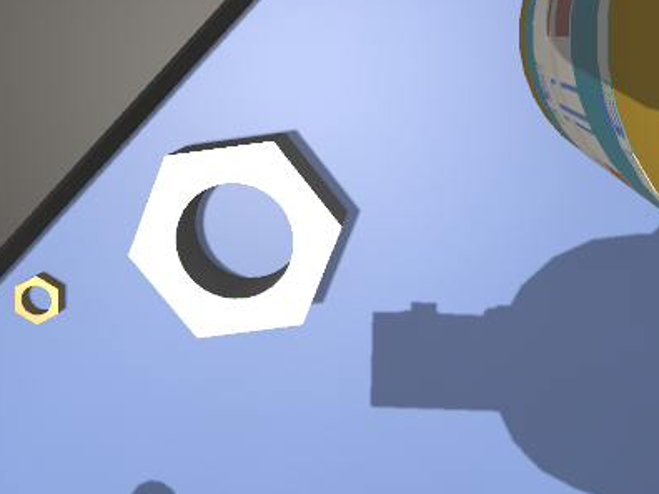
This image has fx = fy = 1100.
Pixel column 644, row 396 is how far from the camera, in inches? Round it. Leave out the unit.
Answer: 10
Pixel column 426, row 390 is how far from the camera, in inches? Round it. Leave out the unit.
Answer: 10
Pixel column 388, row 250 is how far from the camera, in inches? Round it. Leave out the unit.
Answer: 10
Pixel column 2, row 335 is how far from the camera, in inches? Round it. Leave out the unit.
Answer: 10
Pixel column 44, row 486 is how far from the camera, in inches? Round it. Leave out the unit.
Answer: 10
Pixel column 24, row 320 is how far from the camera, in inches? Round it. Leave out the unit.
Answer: 10
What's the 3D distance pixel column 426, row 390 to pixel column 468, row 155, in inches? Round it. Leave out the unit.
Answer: 2
